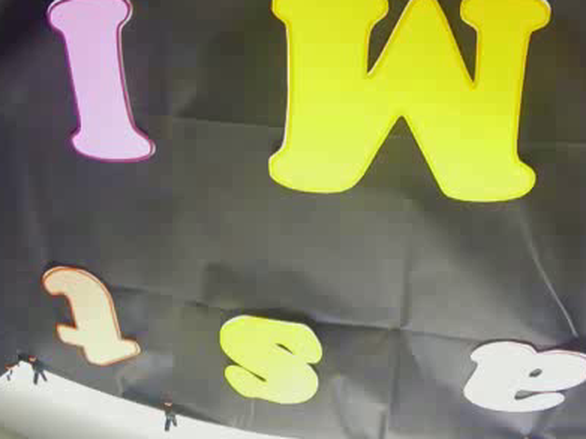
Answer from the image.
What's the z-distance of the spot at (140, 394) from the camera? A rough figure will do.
Judging by eye, the spot at (140, 394) is 1123 mm from the camera.

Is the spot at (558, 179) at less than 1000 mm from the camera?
Yes.

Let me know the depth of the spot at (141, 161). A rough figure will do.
Judging by eye, the spot at (141, 161) is 734 mm from the camera.

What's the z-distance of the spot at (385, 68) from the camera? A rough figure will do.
In camera coordinates, the spot at (385, 68) has a depth of 543 mm.

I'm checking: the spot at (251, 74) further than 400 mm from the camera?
Yes.

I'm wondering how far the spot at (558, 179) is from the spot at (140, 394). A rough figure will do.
Straight-line distance, the spot at (140, 394) to the spot at (558, 179): 1092 mm.

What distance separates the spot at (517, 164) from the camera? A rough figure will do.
The camera sees the spot at (517, 164) at a depth of 566 mm.

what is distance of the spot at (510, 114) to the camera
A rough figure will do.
The spot at (510, 114) appears at a camera distance of 534 mm.

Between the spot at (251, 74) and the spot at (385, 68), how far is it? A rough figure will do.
The actual distance between the spot at (385, 68) and the spot at (251, 74) is close to 175 mm.

